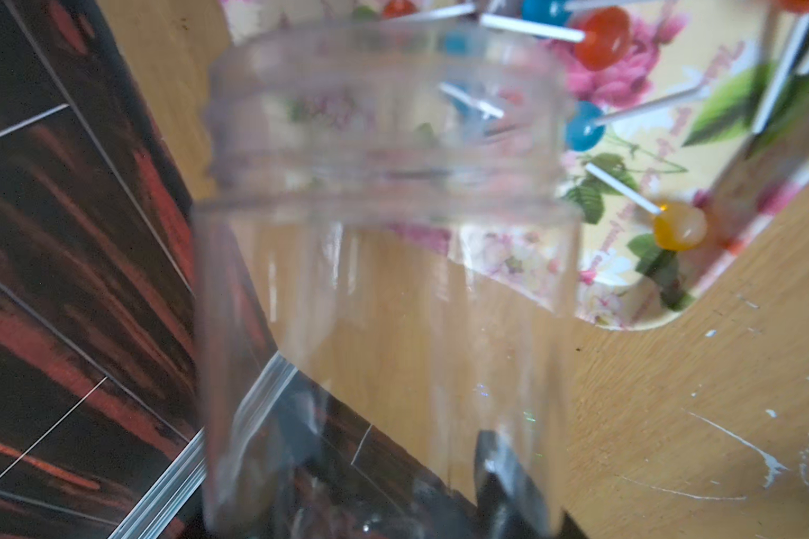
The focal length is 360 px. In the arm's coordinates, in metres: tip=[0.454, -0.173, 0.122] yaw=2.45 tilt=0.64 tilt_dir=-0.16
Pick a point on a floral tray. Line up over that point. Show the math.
Floral tray: at (711, 110)
Spot straight below the gripper: (506, 216)
Gap right in the image ~ 0.045 m
Gap up in the image ~ 0.058 m
Image right, in the arm's axes = (cos(yaw), sin(yaw)) = (cos(2.45), sin(2.45)) = (-0.770, 0.638)
Image up, in the arm's axes = (-sin(yaw), cos(yaw)) = (-0.638, -0.770)
Move = gap right * image right + gap up * image up = 0.045 * (-0.770, 0.638) + 0.058 * (-0.638, -0.770) = (-0.072, -0.016) m
Goal = tip + move = (0.454, -0.173) + (-0.072, -0.016) = (0.382, -0.189) m
Length of the move = sqrt((-0.072)**2 + (-0.016)**2) = 0.074 m
Lined up before moving (within 0.02 m)? 0.074 >= 0.02, so no
